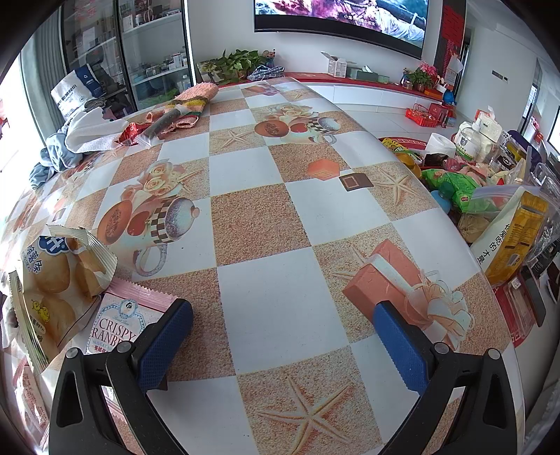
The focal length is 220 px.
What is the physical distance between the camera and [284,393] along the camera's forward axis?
8.6 centimetres

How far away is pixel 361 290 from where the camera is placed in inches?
4.64

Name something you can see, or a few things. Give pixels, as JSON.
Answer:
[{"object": "white garment", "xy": [94, 131]}]

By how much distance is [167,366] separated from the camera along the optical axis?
72 mm

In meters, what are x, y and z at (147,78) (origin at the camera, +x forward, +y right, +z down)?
(0.957, -0.925, -1.097)

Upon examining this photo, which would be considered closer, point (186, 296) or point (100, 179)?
point (186, 296)

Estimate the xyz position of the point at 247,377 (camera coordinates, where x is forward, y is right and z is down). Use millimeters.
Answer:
(90, -17, 69)

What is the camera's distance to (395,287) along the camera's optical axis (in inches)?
4.56

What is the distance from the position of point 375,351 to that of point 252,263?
0.288 feet

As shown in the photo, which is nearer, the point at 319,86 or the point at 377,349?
the point at 377,349

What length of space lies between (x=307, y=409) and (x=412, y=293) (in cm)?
8.9

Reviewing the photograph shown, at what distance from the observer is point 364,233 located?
0.141m

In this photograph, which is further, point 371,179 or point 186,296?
point 371,179

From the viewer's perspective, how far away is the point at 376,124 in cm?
146.4

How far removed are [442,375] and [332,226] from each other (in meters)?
0.115

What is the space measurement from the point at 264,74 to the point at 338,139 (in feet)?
4.718

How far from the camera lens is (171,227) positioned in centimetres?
14.4

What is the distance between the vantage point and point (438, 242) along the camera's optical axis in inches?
5.12
